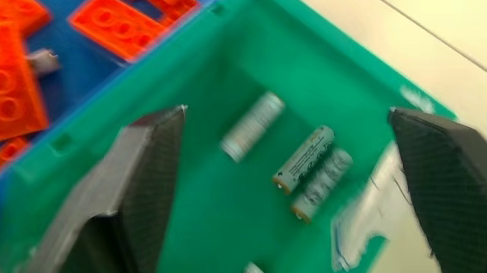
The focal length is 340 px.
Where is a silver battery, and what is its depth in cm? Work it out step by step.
Pixel: (250, 129)
Edges: (227, 154), (278, 97)
Apparent size = √((278 - 227)² + (154 - 97)²) = 76 px
True size ≈ 5.0 cm
Depth = focal length · true size / apparent size = 340 · 5.0 / 76 = 22.4 cm
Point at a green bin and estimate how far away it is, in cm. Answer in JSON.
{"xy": [246, 65], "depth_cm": 22.3}
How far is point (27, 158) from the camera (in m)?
0.13
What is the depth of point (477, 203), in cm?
6.3
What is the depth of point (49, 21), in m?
0.22
